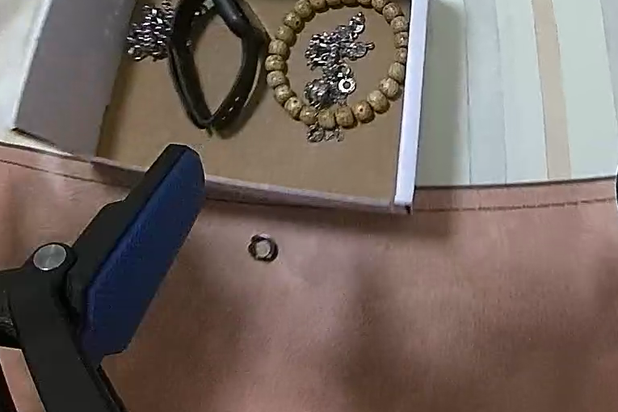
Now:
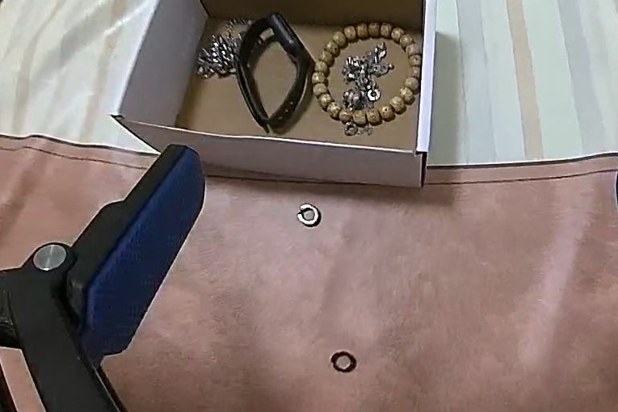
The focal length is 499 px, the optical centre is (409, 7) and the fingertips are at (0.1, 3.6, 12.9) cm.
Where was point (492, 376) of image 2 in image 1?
out of view
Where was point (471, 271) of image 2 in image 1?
[468, 321]
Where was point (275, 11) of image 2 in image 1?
out of view
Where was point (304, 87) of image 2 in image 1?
[256, 76]
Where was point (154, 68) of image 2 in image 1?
[64, 53]
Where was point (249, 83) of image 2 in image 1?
[184, 71]
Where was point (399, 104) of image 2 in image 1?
[379, 101]
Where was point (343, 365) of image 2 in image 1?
out of view
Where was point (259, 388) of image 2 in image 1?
out of view
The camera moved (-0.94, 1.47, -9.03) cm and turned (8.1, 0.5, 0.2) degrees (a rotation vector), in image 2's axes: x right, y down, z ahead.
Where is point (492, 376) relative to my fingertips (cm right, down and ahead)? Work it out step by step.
Same point in image 1: out of view, so can't triangulate
Depth ≈ 22.1 cm
Right of the camera ≈ 4.7 cm
Down from the camera ≈ 20.7 cm
Offset = (right, down, depth) - fingertips = (4.7, 20.7, 22.1) - (0.1, 3.6, 12.9) = (4.6, 17.1, 9.2) cm
Between the fingers? no
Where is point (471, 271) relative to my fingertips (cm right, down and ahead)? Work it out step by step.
Same point in image 1: (468, 321)
Lens distortion: too large to triangulate
Depth ≈ 26.0 cm
Right of the camera ≈ 3.6 cm
Down from the camera ≈ 15.3 cm
Offset = (right, down, depth) - fingertips = (3.6, 15.3, 26.0) - (0.1, 3.6, 12.9) = (3.5, 11.7, 13.1) cm
Between the fingers? no
